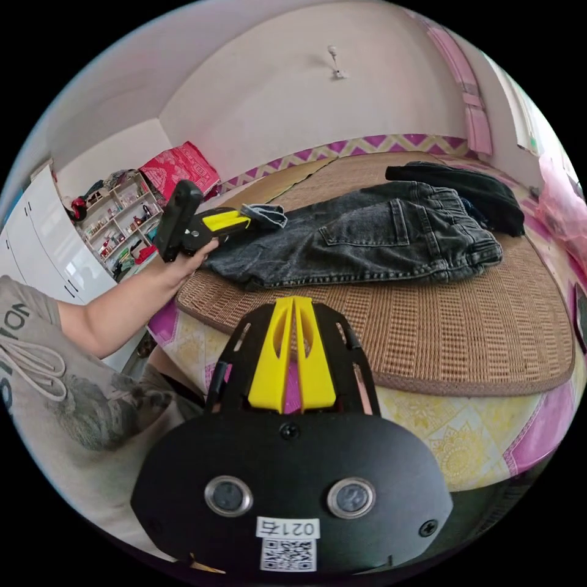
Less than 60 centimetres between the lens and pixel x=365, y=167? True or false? false
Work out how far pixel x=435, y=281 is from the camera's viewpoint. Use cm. 27.0 centimetres
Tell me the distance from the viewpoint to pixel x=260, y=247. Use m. 0.580 metres
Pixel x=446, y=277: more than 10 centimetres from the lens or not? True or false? true
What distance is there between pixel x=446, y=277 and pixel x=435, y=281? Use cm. 2.4 centimetres
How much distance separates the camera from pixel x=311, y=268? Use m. 0.417 metres
